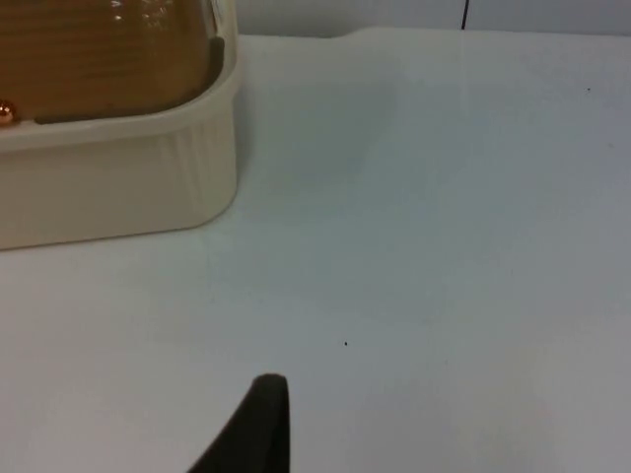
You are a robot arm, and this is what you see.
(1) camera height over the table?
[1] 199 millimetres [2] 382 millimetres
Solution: 2
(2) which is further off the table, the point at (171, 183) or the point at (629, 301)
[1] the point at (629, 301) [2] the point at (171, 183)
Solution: 2
